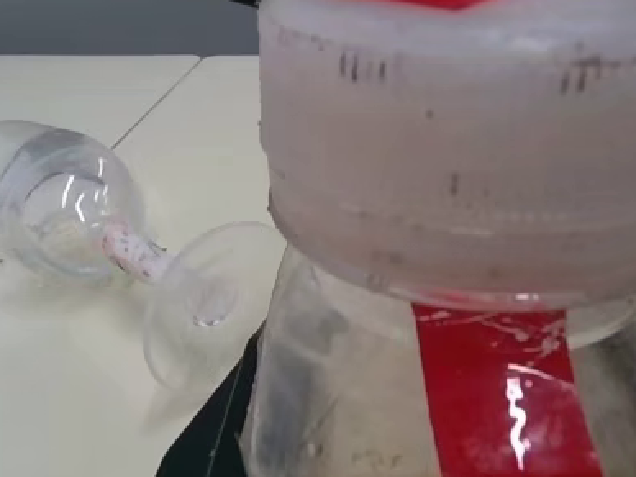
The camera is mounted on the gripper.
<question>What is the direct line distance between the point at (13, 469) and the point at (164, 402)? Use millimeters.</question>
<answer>Roughly 52 mm.</answer>
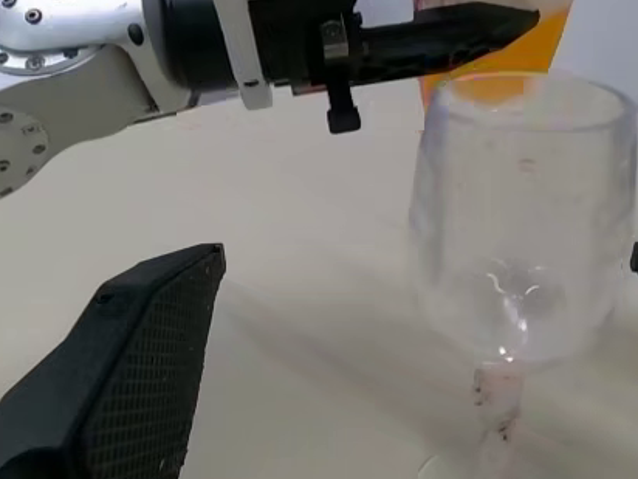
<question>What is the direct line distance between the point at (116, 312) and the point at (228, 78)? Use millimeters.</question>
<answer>Roughly 160 mm.</answer>
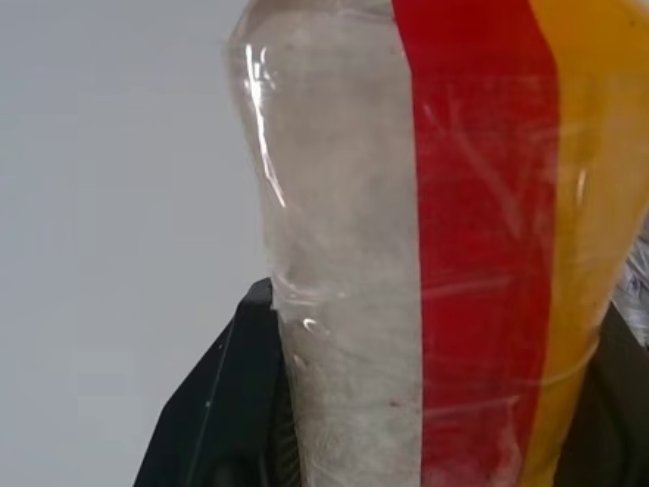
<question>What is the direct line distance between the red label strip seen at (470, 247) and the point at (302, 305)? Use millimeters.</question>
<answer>Roughly 20 mm.</answer>
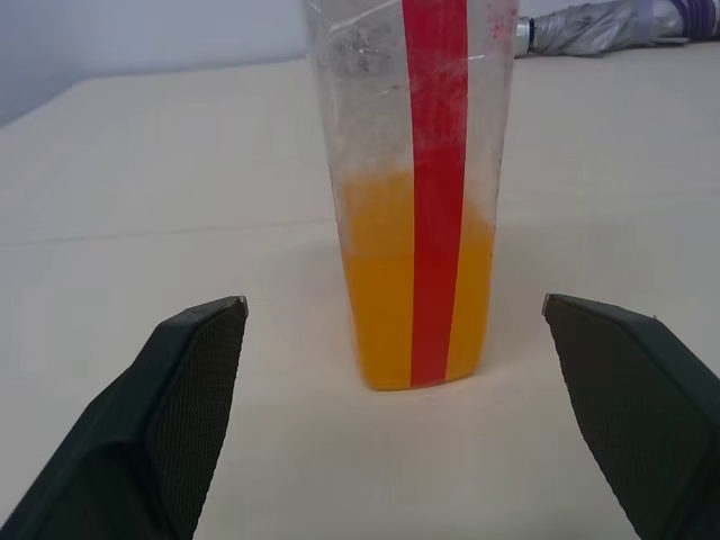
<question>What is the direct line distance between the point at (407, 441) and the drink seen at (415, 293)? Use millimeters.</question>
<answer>Roughly 47 mm.</answer>
